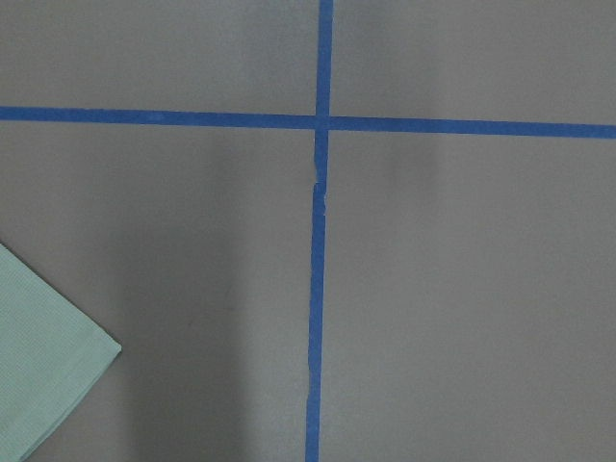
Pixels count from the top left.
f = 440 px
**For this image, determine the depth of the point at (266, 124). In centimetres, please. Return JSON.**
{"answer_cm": 32.4}

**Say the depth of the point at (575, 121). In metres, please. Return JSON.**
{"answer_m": 0.330}

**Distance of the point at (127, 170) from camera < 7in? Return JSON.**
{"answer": false}

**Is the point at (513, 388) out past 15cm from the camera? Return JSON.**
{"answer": true}

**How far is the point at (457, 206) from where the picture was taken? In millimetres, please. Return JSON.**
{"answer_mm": 330}

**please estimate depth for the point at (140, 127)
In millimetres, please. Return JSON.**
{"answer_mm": 322}

